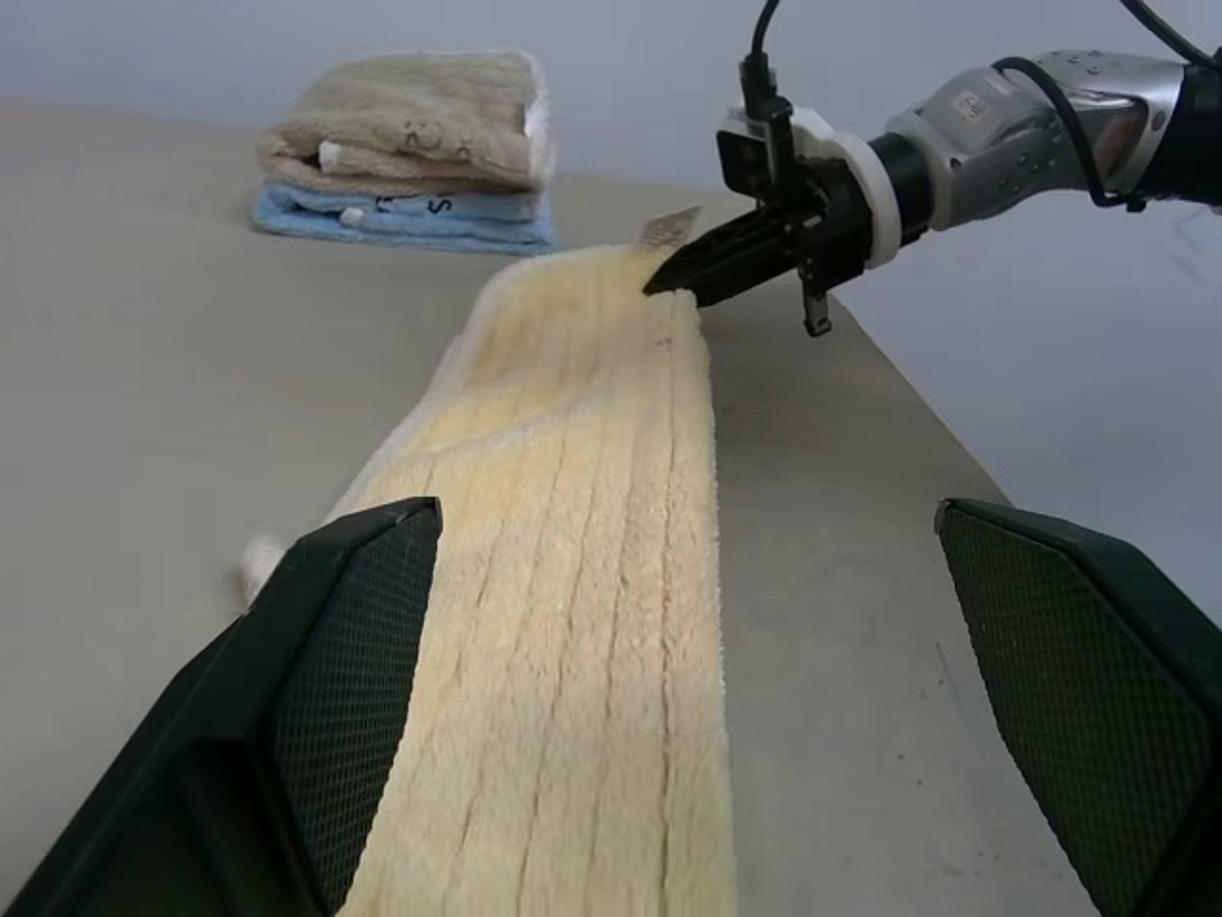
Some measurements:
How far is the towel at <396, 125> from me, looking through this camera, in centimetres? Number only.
36.9
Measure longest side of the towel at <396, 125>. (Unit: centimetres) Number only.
14.0
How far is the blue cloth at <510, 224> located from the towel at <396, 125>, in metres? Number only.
0.076
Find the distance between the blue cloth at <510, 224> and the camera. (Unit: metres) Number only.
0.411
